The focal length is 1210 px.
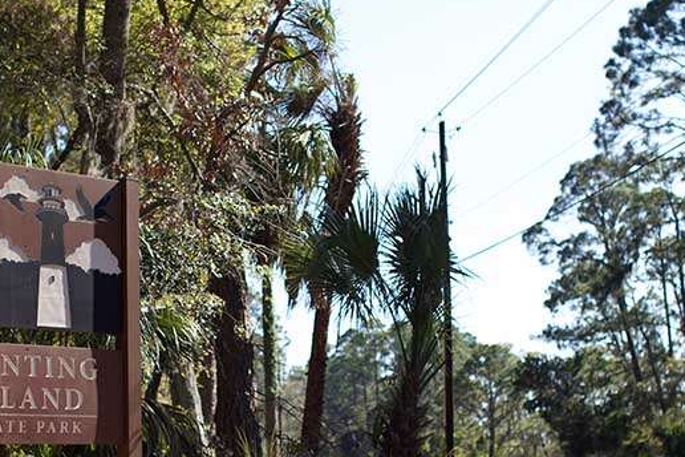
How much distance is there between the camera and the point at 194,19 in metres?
24.1

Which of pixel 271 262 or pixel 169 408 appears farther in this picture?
pixel 271 262

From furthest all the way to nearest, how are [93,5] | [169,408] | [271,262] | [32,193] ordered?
[93,5] → [271,262] → [169,408] → [32,193]

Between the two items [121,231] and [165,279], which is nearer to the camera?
[121,231]

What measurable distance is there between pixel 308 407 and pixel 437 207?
6.80 meters

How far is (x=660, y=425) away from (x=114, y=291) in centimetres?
3269

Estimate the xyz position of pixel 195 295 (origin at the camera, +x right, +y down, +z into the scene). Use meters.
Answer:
(-1.95, 0.89, 16.10)

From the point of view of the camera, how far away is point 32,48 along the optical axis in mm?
21743

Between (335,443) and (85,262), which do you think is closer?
(85,262)

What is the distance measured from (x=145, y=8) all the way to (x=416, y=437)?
14.7 metres

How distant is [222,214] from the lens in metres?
17.3

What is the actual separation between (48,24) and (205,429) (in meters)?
8.13

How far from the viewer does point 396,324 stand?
1369 cm

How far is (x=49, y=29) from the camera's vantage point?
22.1 metres

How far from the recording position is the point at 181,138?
19594mm

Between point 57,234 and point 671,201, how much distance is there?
139 ft

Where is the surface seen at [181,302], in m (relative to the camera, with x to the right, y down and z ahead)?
(-2.09, 0.96, 15.71)

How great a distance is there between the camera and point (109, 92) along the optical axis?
19162 mm

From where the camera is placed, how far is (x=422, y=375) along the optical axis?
1339 centimetres

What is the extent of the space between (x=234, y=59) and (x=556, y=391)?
37.1 meters

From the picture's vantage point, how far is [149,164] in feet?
66.1

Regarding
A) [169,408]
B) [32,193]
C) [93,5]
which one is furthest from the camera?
[93,5]

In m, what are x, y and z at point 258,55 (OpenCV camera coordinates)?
(-1.73, -3.56, 25.12)
